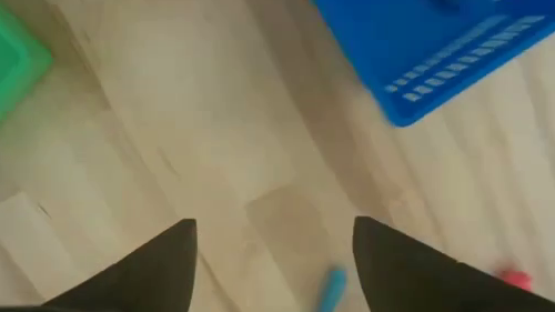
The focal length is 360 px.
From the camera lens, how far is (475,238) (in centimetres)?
28.0

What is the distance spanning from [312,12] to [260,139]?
88 millimetres

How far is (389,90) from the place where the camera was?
0.781 feet

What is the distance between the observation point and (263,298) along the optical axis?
0.915ft

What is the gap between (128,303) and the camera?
55mm

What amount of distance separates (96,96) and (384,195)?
214 millimetres

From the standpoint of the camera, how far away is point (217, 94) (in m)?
0.24

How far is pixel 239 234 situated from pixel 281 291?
5.8 centimetres

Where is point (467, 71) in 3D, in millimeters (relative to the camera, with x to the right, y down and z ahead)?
(100, -44, 201)

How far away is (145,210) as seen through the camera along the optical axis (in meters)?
0.26

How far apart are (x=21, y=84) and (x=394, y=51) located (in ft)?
0.74

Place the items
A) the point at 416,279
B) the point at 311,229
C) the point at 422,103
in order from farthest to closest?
the point at 311,229, the point at 422,103, the point at 416,279

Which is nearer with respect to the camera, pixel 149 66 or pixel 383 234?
pixel 383 234

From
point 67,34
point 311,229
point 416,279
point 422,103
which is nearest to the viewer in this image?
point 416,279

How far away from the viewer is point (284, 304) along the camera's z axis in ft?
0.92

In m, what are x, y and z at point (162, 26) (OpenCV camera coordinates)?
(-0.074, -0.083, 0.228)

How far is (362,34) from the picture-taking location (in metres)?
0.24

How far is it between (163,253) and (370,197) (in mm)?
213

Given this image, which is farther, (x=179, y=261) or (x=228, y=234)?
(x=228, y=234)

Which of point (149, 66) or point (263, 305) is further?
point (263, 305)

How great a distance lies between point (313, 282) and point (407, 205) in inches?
3.59

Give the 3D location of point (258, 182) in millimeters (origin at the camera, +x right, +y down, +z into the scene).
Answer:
(-15, 19, 257)

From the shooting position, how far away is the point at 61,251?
25.7 cm
